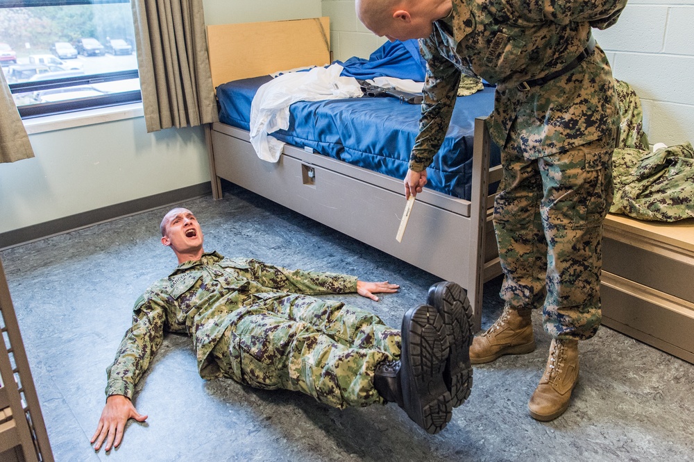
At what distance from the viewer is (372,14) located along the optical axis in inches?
50.8

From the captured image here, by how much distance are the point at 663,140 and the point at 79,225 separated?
279 centimetres

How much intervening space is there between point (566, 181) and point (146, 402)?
130 centimetres

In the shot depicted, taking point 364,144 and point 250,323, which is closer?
point 250,323

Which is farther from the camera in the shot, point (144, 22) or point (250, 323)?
point (144, 22)

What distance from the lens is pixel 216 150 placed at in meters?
3.27

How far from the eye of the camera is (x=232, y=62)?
3227mm

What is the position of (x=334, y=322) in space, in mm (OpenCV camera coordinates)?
(-33, 250, 1542)

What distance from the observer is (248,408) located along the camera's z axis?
5.19 feet

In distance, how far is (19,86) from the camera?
9.19 ft

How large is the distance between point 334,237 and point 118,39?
1634 mm

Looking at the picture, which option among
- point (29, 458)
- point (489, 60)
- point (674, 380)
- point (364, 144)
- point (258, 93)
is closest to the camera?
point (29, 458)

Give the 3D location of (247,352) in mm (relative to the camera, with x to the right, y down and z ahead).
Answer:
(-265, 322, 1508)

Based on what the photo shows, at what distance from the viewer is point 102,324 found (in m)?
2.06

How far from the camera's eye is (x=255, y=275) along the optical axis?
1915mm

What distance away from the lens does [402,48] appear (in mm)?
2998

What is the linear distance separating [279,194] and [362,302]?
97 cm

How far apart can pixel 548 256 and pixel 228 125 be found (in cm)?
210

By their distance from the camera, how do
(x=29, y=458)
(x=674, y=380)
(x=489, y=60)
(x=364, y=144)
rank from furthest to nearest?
(x=364, y=144), (x=674, y=380), (x=489, y=60), (x=29, y=458)

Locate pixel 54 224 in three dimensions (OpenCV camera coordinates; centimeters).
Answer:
(-149, -3, 289)

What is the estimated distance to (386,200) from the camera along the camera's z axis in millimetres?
2164

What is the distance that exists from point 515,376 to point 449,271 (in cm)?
43

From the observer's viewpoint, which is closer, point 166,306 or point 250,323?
point 250,323
